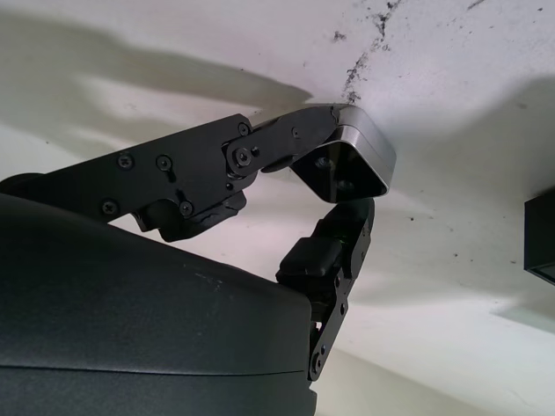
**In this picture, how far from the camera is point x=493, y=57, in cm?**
11.8 cm

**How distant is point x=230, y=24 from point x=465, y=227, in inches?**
6.7 in

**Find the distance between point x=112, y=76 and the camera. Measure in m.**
0.207 m

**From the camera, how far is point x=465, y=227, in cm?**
20.4 cm

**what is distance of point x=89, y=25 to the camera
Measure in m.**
0.180 m

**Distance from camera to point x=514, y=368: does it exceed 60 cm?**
Nope

